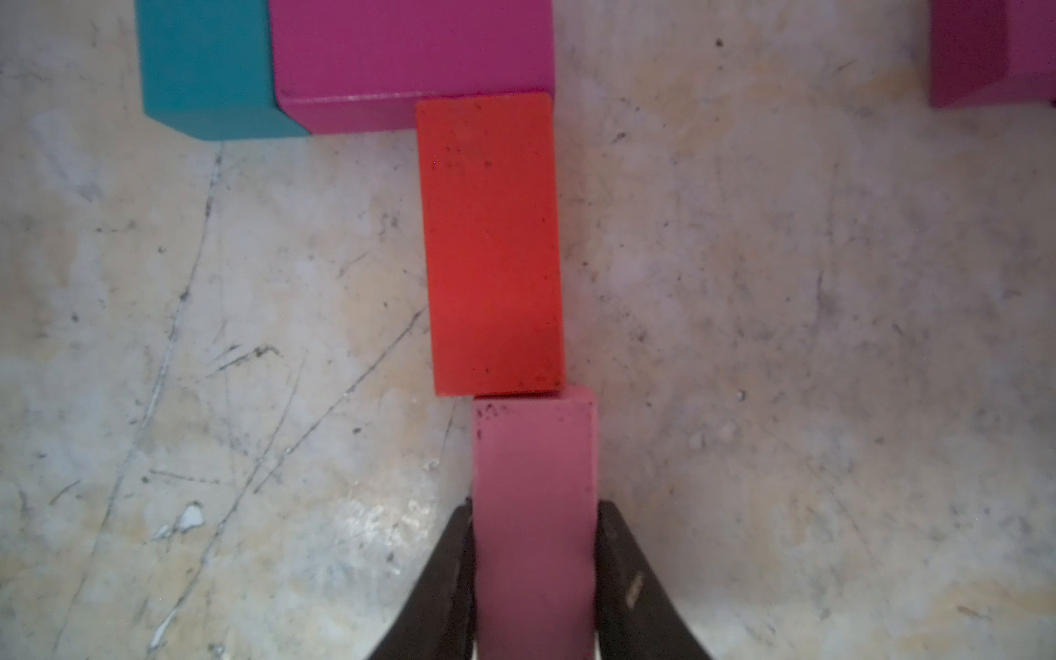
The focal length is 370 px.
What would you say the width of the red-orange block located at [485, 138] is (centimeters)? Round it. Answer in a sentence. The width across the red-orange block located at [485, 138] works out to 3 centimeters.
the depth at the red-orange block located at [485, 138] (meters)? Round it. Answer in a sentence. The distance from the camera to the red-orange block located at [485, 138] is 0.08 meters.
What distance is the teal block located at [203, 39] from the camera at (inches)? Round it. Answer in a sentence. From where the picture was taken, the teal block located at [203, 39] is about 3 inches away.
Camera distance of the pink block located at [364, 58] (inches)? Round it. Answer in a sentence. Relative to the camera, the pink block located at [364, 58] sits at a depth of 3 inches.
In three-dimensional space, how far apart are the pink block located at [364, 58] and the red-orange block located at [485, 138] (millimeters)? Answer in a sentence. The distance of the pink block located at [364, 58] from the red-orange block located at [485, 138] is about 30 millimeters.
